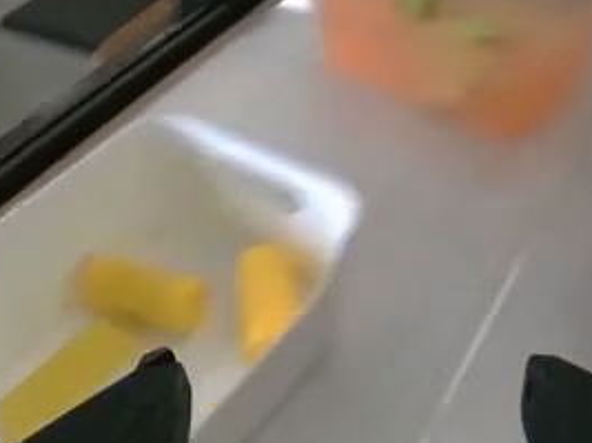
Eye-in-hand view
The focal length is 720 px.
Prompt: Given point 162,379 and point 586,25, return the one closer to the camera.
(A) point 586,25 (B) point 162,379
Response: B

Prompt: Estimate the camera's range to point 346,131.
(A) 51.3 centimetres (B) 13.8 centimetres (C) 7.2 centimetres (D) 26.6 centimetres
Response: A

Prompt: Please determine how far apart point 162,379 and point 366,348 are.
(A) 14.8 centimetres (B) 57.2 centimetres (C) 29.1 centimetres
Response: C

